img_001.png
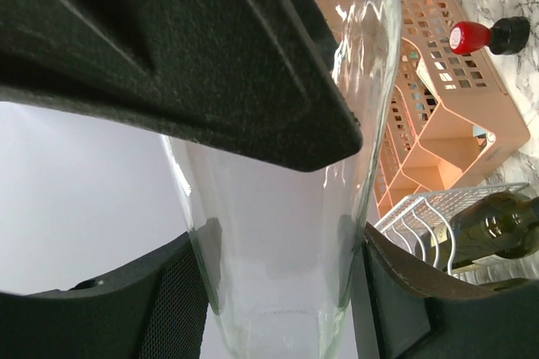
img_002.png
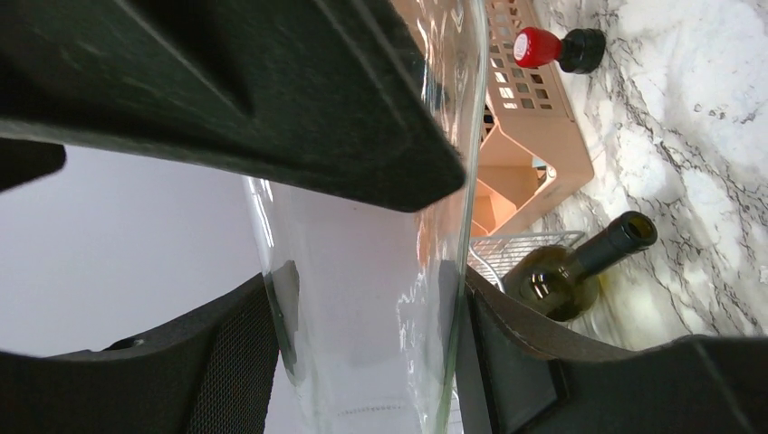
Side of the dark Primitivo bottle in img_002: right.
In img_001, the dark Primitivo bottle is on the right.
